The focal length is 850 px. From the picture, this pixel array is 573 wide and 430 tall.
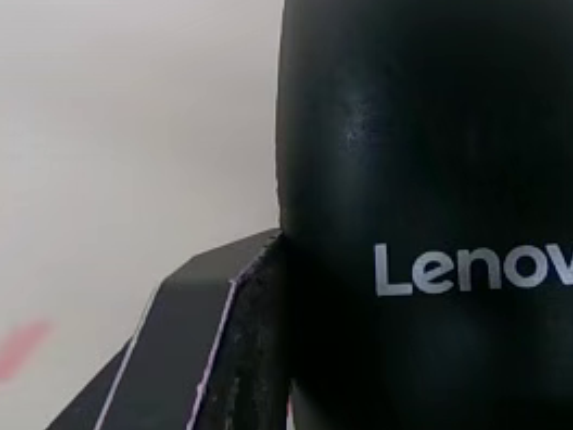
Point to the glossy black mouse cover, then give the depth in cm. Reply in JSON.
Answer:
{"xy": [493, 98], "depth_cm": 8.4}

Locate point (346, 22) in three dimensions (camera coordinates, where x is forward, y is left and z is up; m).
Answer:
(0.095, -0.007, 0.021)

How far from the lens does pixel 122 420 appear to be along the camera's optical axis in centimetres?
6.5

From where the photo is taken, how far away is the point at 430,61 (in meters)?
0.087

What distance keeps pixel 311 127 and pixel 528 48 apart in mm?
25

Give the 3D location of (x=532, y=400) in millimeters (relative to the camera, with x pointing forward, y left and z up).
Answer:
(81, -24, -18)

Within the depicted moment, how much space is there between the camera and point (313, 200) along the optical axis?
0.307ft

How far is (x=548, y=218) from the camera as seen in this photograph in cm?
8.1

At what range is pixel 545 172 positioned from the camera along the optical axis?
3.22 inches

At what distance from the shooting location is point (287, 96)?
10.3cm

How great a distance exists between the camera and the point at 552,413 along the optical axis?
0.080 m

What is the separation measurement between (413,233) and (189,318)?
2.4 centimetres

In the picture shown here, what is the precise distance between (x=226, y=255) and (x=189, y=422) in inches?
1.14

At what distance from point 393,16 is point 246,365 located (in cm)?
4.0

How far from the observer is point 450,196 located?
0.083 m
